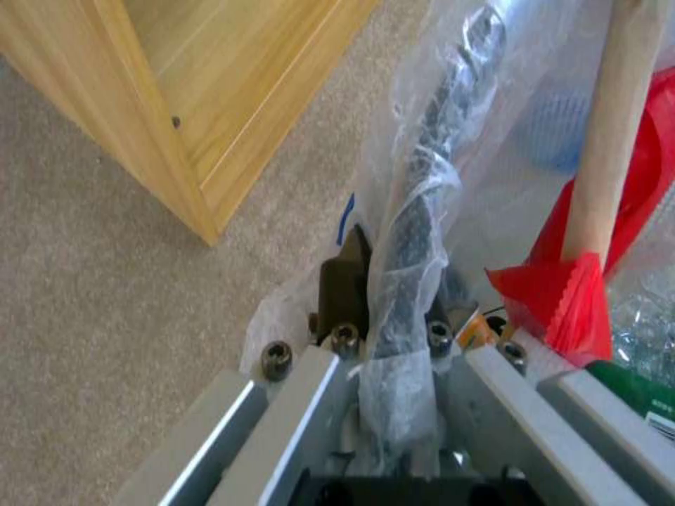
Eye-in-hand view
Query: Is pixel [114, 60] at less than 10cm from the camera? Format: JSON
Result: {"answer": false}
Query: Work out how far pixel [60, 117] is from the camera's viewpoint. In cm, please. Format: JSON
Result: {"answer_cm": 52.1}
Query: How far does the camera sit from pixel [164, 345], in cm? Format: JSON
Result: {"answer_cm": 42.9}
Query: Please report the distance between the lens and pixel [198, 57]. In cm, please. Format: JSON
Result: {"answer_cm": 35.5}
